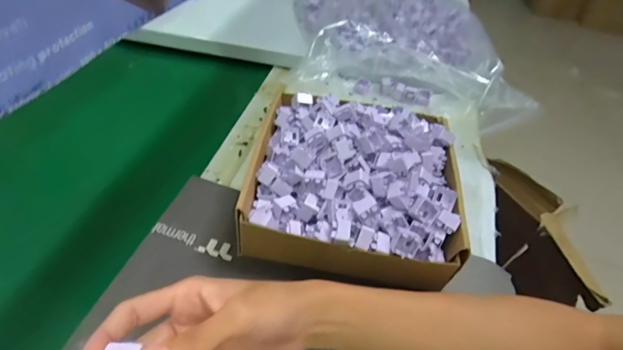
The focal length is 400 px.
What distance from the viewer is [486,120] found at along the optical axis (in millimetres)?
583

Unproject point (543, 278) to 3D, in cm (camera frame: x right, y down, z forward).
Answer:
(61.6, 27.6, 106.3)

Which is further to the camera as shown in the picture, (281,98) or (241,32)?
(241,32)

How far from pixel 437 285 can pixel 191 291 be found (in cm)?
22.3

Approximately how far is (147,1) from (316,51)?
340mm

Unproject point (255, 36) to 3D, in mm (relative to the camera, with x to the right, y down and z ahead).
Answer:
(-152, -377, 1085)

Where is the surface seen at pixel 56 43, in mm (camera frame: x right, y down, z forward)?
(-118, -61, 184)

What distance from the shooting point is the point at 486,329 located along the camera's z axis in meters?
0.302

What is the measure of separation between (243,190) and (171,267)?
98 millimetres

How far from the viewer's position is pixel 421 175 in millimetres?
394

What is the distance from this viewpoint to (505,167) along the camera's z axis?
862 mm

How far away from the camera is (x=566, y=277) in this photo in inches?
40.21

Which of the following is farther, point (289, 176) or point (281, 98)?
point (281, 98)

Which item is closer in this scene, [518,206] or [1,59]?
[1,59]

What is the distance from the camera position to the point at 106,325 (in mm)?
229

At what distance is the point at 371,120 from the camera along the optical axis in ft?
1.418

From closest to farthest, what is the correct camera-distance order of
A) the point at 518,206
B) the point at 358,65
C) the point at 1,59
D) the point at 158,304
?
1. the point at 1,59
2. the point at 158,304
3. the point at 358,65
4. the point at 518,206

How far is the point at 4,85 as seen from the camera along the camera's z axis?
0.544 ft

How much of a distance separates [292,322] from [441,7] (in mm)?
648

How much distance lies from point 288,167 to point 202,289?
0.516 feet

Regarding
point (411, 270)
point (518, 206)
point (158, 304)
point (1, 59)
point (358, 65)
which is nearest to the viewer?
point (1, 59)

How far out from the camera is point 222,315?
0.775ft
